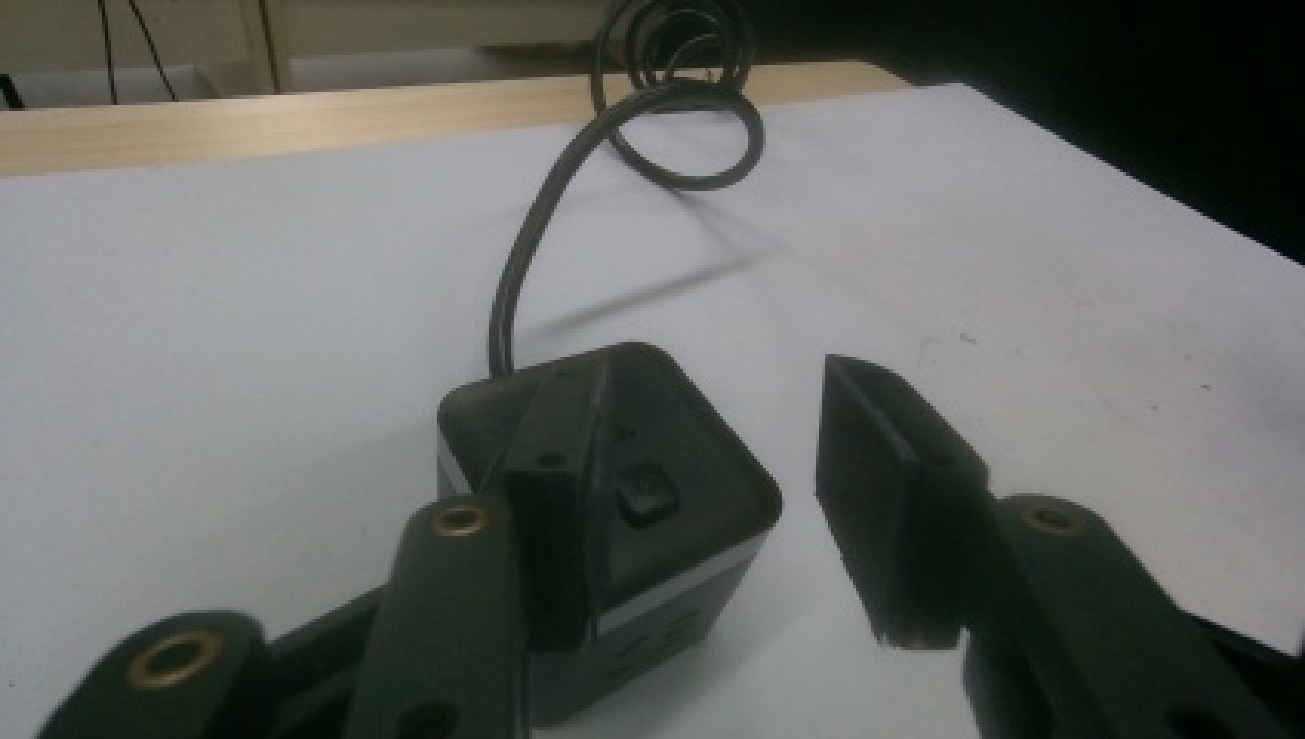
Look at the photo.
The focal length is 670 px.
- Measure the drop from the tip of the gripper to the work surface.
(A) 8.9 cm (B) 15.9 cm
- (A)
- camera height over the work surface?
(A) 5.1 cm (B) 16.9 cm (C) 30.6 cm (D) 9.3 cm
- (B)
